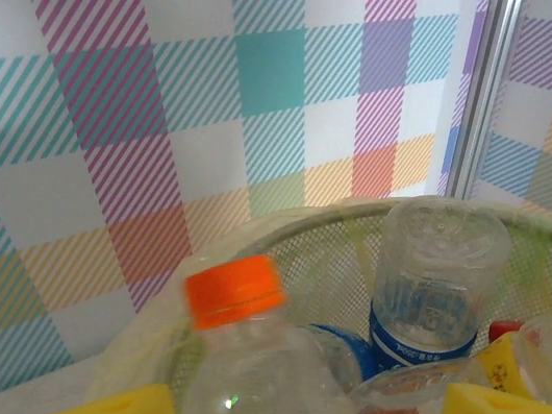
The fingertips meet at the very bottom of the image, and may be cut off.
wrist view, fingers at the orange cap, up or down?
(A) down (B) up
B

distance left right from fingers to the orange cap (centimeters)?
1.9 cm to the left

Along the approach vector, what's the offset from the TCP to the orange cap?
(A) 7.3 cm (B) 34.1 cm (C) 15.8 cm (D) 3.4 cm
D

